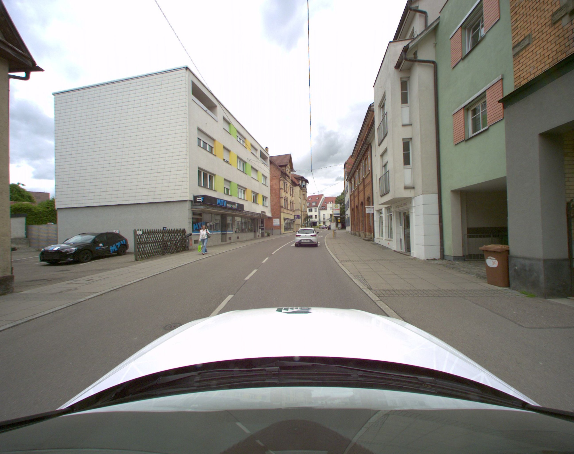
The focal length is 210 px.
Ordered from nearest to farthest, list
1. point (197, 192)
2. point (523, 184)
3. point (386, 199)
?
point (523, 184)
point (386, 199)
point (197, 192)

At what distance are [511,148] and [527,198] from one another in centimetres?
113

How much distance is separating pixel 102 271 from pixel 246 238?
53.1ft

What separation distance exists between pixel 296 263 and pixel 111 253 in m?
12.4

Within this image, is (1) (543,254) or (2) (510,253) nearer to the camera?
(1) (543,254)

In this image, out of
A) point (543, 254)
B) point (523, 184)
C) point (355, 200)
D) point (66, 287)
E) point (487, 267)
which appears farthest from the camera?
point (355, 200)

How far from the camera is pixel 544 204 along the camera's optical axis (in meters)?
4.20

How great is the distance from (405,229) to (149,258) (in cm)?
1368

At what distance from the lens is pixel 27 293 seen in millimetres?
5310

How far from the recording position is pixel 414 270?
6908 millimetres

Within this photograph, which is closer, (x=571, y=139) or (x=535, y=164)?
(x=535, y=164)

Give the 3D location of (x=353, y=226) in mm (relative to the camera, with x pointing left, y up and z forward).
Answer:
(-8887, -62, 30398)

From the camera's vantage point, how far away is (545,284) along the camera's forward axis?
4133 mm

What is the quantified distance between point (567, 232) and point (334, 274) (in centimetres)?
507

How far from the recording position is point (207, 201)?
15398 millimetres

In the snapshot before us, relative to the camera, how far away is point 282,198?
3992 centimetres

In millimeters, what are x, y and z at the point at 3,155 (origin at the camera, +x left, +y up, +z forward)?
(6945, 1670, 5192)

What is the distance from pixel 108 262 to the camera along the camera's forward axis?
11604 mm

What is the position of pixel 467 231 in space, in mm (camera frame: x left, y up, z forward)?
(-7016, -236, 8542)

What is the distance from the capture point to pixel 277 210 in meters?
40.2

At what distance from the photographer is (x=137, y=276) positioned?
278 inches

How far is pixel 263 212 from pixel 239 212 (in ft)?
14.5

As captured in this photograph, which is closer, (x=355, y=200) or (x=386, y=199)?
(x=386, y=199)
